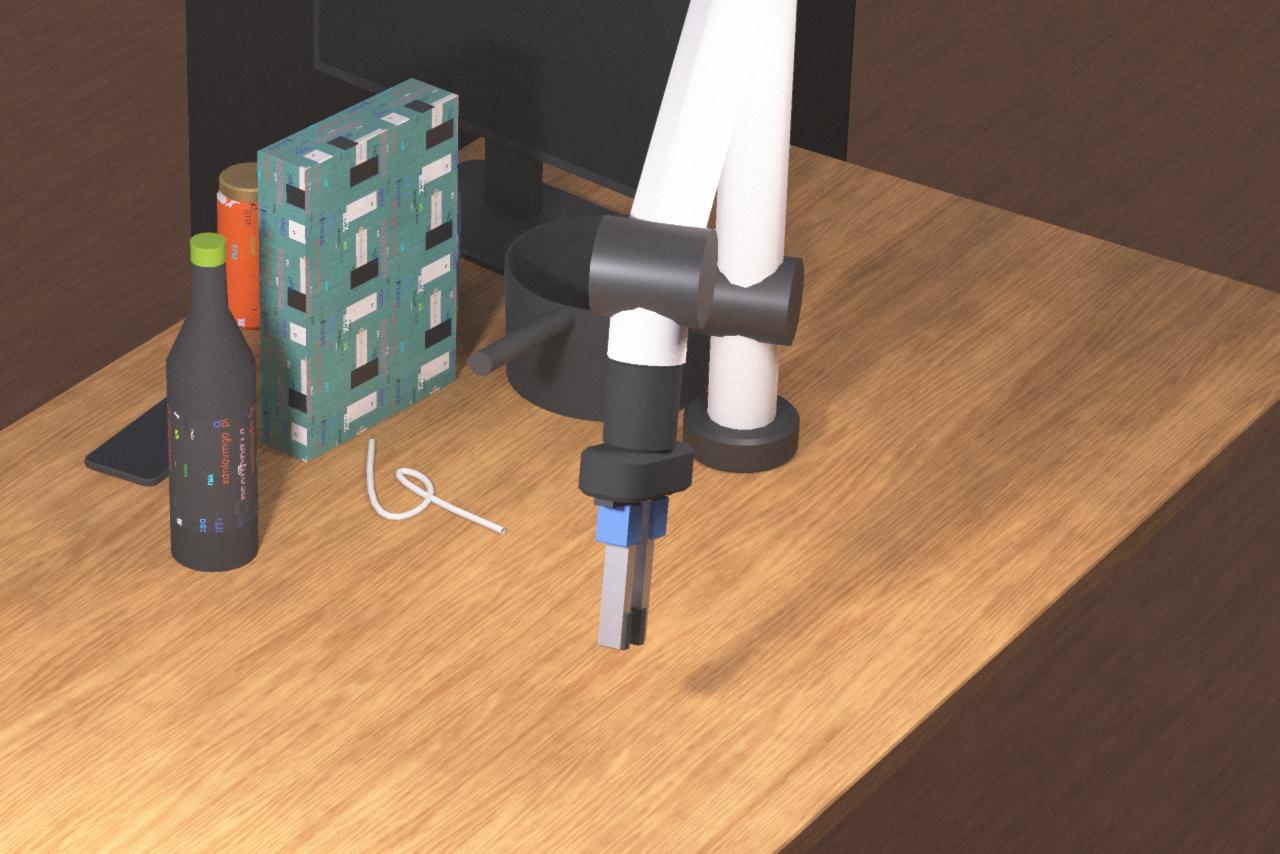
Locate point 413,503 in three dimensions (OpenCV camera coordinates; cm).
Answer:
(-20.1, 6.8, 385.3)

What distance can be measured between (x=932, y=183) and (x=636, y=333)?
2903 millimetres

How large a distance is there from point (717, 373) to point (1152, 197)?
2.467 m

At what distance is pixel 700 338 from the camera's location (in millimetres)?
3997

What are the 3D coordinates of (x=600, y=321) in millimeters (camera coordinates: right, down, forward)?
(-36, -96, 3937)

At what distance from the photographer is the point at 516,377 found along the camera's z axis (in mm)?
4028

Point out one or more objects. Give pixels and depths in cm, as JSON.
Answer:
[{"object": "monitor", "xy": [519, 93], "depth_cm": 424.4}, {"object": "bottle", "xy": [212, 425], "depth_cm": 367.0}]

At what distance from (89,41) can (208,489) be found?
3.023 metres

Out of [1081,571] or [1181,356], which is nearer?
[1081,571]

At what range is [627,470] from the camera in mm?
3413

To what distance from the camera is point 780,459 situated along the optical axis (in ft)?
12.864

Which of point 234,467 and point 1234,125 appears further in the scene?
point 1234,125

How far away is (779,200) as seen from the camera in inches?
150.15

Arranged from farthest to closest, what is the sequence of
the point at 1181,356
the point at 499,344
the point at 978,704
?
the point at 978,704 > the point at 1181,356 > the point at 499,344

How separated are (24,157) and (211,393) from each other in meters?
2.684

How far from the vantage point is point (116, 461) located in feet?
12.747

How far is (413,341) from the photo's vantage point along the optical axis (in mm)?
3976

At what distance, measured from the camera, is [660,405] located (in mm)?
3433
